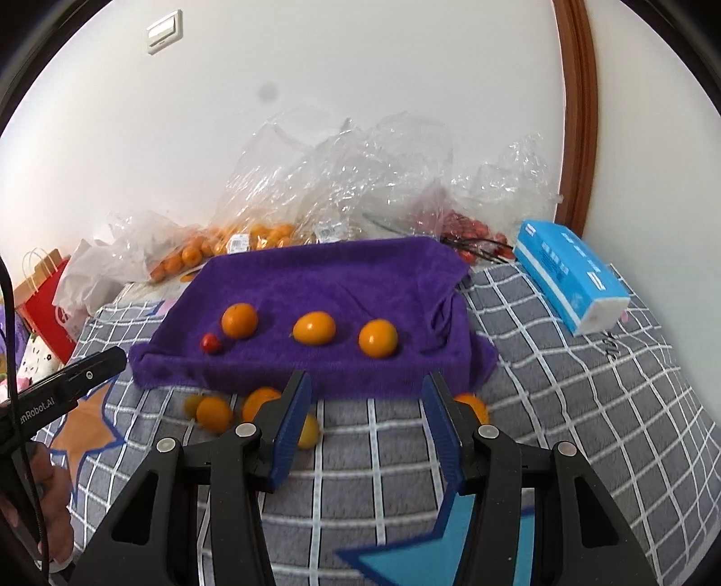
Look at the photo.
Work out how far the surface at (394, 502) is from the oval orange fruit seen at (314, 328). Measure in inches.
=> 6.5 inches
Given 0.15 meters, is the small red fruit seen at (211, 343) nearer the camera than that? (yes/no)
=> no
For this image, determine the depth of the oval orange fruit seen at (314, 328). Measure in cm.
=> 25.2 centimeters
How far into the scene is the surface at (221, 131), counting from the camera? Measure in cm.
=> 38.7 centimeters
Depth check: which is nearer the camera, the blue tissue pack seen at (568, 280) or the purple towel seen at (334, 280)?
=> the blue tissue pack
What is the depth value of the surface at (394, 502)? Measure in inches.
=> 6.0 inches
